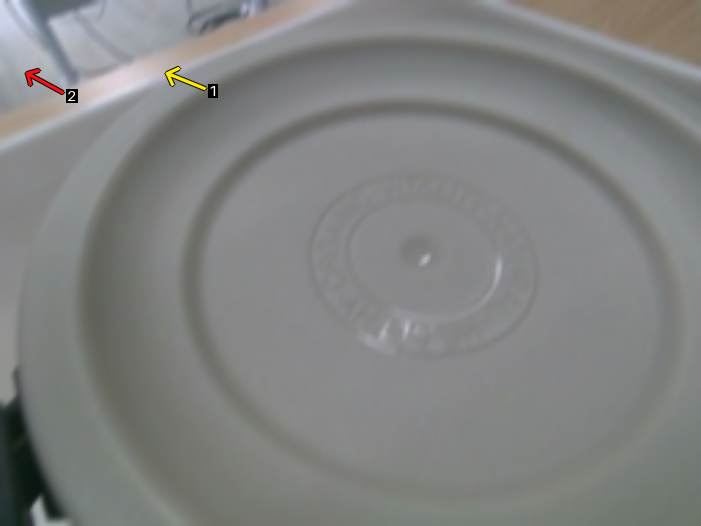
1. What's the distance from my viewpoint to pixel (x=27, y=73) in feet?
5.7 ft
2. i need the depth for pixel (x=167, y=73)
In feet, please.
1.1 ft
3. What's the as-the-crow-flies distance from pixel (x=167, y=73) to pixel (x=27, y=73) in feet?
6.1 ft
